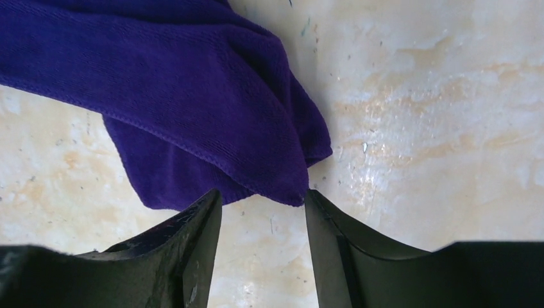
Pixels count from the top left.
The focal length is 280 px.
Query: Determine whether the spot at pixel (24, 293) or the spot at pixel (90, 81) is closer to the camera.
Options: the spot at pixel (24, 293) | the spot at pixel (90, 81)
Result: the spot at pixel (24, 293)
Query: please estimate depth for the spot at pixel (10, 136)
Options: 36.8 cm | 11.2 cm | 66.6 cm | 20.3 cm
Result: 20.3 cm
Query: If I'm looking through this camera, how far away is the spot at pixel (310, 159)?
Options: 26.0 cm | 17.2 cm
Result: 17.2 cm
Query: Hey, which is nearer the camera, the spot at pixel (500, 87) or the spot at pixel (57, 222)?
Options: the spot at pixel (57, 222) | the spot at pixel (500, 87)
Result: the spot at pixel (500, 87)
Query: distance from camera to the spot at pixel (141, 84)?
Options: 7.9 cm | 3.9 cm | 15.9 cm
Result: 15.9 cm
